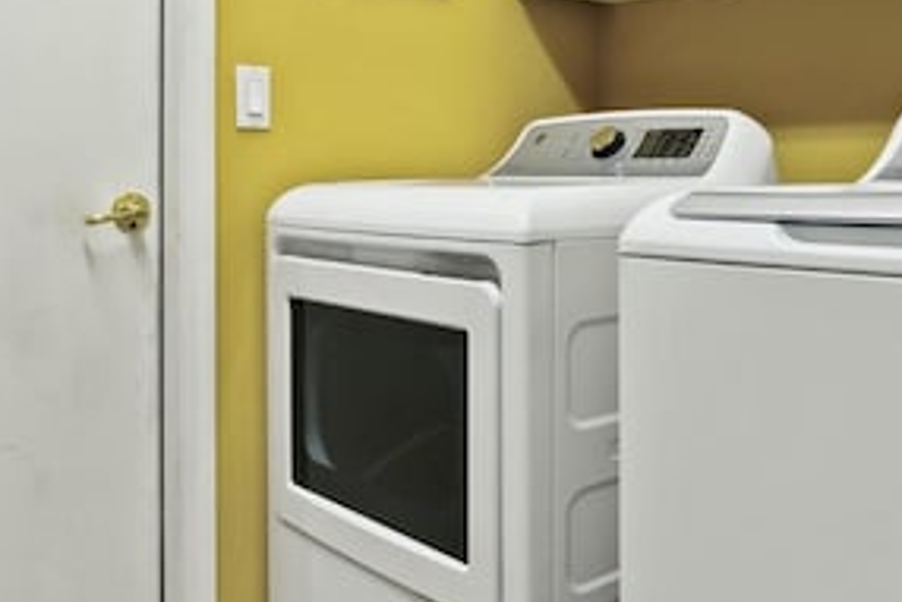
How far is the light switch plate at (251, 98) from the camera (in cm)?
180.1
